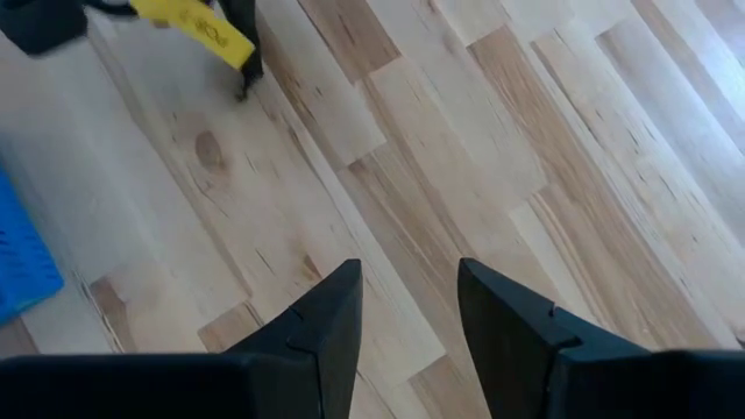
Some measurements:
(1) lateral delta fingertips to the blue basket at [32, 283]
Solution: 8.2 in to the left
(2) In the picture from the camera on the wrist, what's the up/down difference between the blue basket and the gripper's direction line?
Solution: 2.3 in down
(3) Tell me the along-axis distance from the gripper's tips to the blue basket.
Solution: 3.5 in
